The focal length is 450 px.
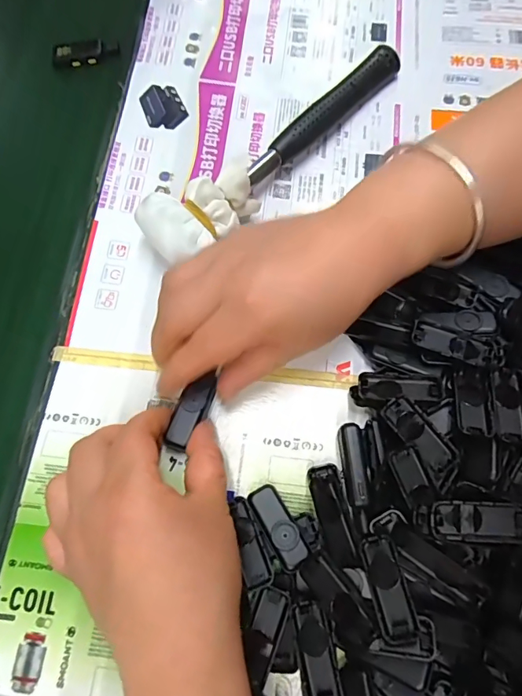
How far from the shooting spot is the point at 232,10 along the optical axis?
0.379 meters

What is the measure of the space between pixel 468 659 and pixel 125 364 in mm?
241

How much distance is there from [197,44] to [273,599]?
40.3 centimetres

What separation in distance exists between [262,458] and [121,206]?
201 millimetres

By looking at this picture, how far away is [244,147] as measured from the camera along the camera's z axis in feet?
1.103

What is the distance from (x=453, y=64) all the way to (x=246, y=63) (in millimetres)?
163

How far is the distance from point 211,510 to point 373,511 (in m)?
0.087

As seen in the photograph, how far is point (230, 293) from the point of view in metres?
0.216

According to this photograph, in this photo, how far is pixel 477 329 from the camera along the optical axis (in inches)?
10.31

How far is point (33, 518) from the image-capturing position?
254 millimetres

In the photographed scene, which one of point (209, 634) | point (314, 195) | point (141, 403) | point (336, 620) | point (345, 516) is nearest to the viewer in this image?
point (209, 634)

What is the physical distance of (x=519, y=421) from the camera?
0.236m

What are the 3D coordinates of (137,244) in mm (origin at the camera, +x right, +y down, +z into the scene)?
(-84, -71, 305)

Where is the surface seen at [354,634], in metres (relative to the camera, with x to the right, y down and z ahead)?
(0.046, 0.139, 0.217)

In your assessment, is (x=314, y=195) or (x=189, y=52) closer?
(x=314, y=195)

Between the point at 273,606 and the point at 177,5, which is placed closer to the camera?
the point at 273,606

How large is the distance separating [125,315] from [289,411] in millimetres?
124

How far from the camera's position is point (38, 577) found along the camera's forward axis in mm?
244

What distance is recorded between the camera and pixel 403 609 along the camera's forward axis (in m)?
0.218

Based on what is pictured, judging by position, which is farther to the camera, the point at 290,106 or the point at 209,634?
the point at 290,106

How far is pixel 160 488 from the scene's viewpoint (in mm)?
202

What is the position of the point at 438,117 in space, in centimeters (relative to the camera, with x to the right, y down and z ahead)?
(13.4, -17.4, 33.8)

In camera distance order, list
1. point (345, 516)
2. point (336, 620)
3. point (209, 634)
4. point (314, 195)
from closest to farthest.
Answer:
point (209, 634) < point (336, 620) < point (345, 516) < point (314, 195)
